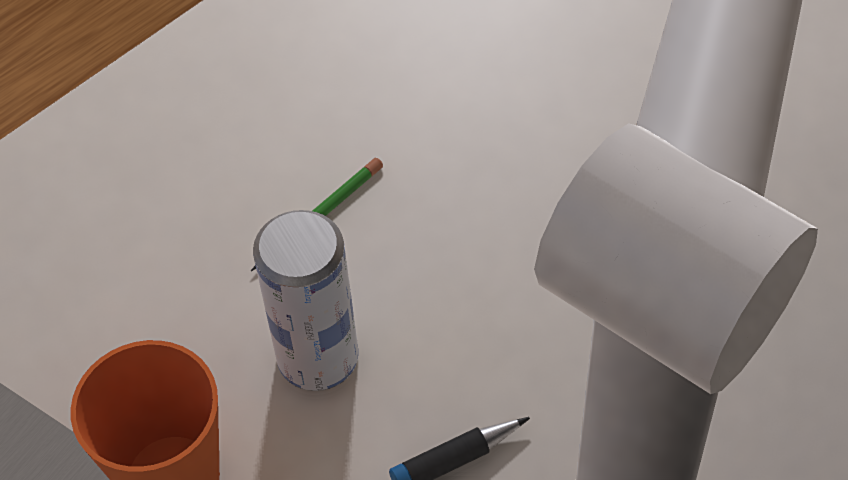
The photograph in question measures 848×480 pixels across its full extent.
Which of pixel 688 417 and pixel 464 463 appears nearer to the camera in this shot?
pixel 688 417

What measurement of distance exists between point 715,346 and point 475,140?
0.634 meters

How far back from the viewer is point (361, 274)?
107.8cm

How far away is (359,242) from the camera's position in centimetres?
109.2

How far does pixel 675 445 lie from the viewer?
0.616 metres

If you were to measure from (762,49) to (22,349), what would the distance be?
61.7 cm

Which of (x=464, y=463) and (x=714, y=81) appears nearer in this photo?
(x=714, y=81)

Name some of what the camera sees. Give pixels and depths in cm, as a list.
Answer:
- marker (454, 452): 98.4 cm

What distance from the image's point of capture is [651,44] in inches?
46.43

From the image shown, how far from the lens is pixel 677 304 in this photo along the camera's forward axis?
1.699 feet

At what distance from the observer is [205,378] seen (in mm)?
931

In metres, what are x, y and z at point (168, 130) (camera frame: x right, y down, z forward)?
(-0.182, -0.078, 1.150)

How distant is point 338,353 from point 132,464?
14.5cm

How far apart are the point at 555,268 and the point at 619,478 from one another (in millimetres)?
137

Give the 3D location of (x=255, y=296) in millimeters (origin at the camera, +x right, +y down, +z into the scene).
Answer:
(-112, 38, 1071)

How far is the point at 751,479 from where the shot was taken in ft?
3.236

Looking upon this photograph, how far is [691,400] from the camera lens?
587 millimetres

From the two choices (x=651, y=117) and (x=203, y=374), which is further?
(x=203, y=374)
